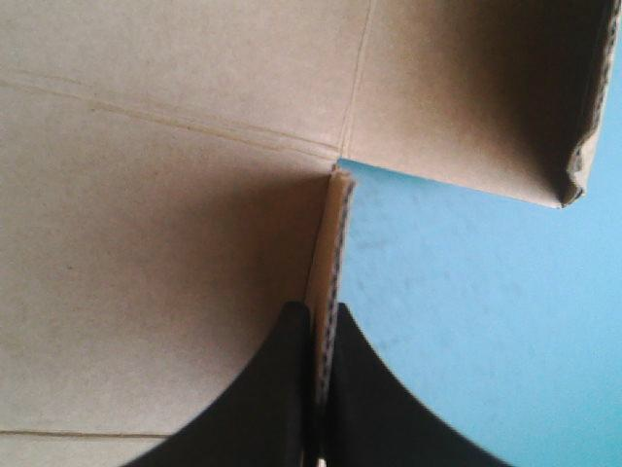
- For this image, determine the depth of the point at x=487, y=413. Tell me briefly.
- 260 mm.
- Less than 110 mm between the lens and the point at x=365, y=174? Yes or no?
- no
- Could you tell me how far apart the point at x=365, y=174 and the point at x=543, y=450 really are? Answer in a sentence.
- It comes to 209 mm.
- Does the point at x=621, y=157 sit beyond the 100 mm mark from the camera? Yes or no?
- yes
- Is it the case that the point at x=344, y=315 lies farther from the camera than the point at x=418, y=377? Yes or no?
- no
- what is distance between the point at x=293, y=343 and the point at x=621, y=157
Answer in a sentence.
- I'd say 247 mm.
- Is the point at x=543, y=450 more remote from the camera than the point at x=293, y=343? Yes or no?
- yes
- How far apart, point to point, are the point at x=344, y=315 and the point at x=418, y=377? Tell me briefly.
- About 145 mm, straight-line.
